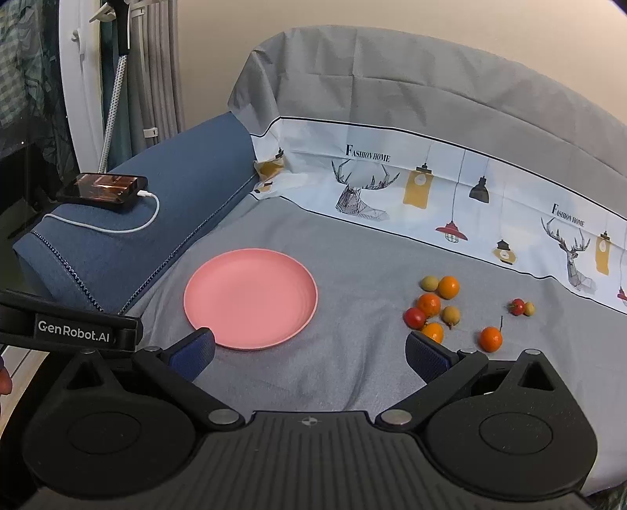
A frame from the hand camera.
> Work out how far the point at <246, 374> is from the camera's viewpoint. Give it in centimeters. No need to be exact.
34
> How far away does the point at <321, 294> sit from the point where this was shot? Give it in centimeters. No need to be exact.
45
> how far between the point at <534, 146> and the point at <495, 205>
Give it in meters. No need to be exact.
0.20
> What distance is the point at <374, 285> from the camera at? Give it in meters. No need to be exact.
0.48
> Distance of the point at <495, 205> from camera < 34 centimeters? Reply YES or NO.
NO
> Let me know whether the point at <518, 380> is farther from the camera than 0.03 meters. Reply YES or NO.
YES
